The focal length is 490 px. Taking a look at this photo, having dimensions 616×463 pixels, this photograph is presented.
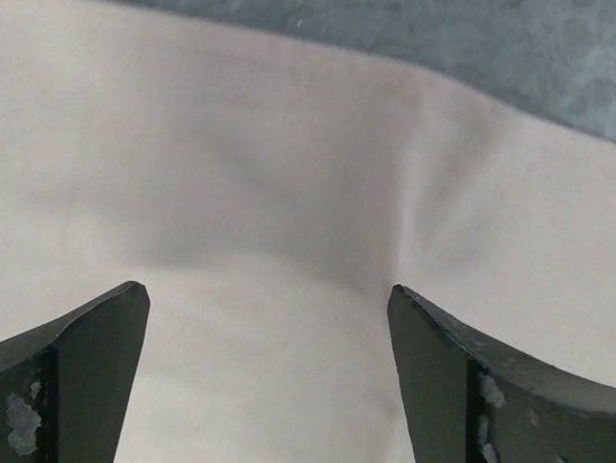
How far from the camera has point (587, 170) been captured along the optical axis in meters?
0.17

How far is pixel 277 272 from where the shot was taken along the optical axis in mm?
175

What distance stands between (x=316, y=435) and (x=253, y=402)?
2.9 cm

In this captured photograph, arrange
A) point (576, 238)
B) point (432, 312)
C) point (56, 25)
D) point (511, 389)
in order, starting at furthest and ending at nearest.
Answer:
point (576, 238), point (56, 25), point (432, 312), point (511, 389)

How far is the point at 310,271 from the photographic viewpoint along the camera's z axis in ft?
0.57

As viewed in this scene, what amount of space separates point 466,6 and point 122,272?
0.15m

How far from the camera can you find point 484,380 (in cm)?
8.0

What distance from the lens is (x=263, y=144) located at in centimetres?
16.3

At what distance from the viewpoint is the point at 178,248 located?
170 millimetres

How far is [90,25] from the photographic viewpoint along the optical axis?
0.493 feet

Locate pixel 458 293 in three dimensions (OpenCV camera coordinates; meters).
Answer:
(0.055, 0.023, 0.180)

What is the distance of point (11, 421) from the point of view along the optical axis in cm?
7.4

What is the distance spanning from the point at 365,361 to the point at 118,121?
0.12 m

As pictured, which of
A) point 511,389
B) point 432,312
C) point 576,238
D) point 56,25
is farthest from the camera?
point 576,238

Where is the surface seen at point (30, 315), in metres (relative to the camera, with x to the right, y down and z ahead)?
(-0.103, 0.031, 0.174)

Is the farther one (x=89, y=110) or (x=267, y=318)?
(x=267, y=318)

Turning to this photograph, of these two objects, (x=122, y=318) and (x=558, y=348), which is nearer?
(x=122, y=318)

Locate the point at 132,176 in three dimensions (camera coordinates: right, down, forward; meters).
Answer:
(-0.060, -0.019, 0.163)

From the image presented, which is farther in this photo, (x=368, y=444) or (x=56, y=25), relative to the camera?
(x=368, y=444)

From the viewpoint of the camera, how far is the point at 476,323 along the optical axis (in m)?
0.18

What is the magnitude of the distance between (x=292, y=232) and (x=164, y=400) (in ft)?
0.28

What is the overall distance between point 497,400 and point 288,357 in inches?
4.59

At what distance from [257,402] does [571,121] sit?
152mm
